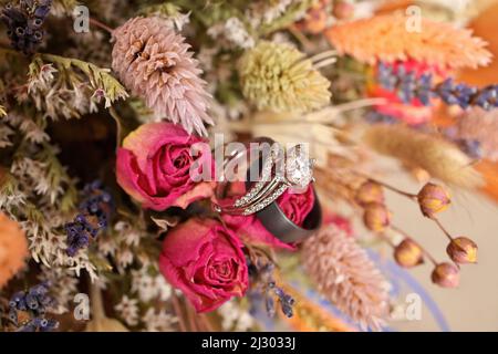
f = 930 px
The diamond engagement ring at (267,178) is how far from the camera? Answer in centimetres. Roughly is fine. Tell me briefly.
Depth: 20 centimetres.
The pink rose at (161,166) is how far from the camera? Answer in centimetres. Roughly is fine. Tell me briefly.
Depth: 20 centimetres.
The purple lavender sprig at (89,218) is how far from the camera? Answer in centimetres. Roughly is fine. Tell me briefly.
Depth: 20 centimetres.
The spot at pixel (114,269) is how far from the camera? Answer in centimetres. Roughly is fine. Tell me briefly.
Depth: 23 centimetres.
